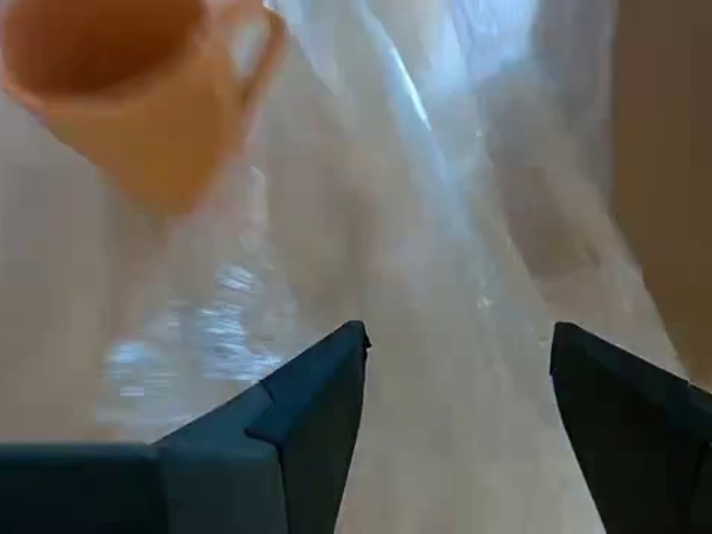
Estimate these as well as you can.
> Robot, how far forward along the gripper's axis is the wrap at (444, 223) from your fingertips in mm? Answer in a sentence.
The forward distance from the fingertips along the tool axis to the wrap at (444, 223) is 149 millimeters.
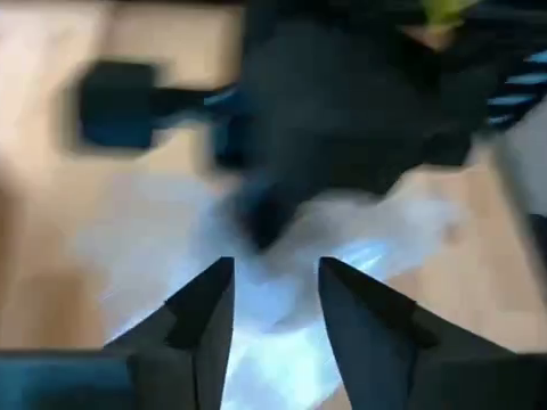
> Robot, how far forward along the gripper's axis is the wrap at (263, 308) from your fingertips in mm? Answer in a sentence.
The forward distance from the fingertips along the tool axis to the wrap at (263, 308) is 154 millimeters.
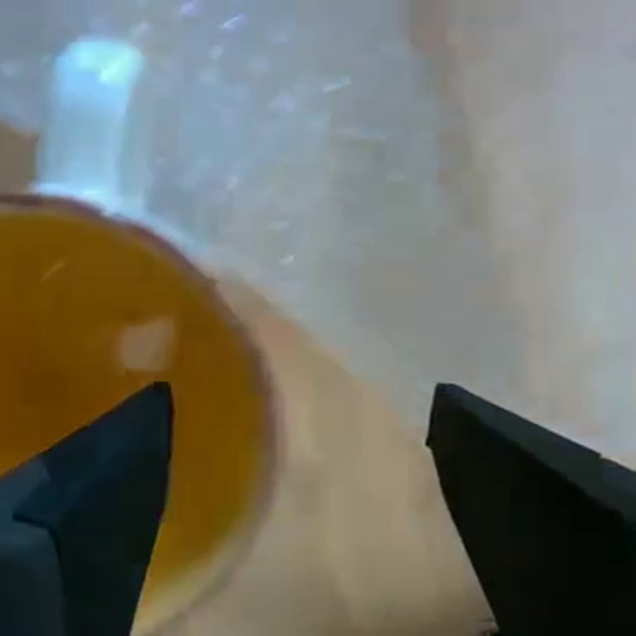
> Robot, how far forward along the gripper's axis is the pale handle from your fingertips in mm? Answer in a sentence.
The forward distance from the fingertips along the tool axis to the pale handle is 86 millimeters.
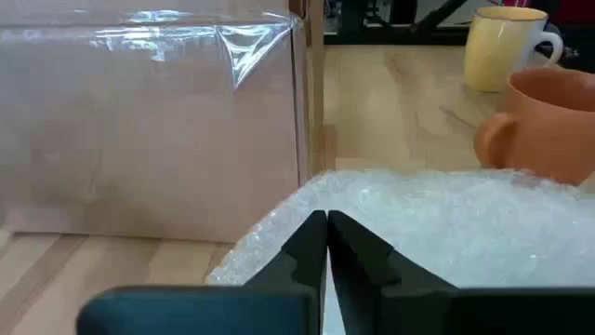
> Robot, how far forward along the gripper's axis is the box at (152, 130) from your fingertips in mm? Answer in a sentence.
The forward distance from the fingertips along the tool axis to the box is 93 millimeters.
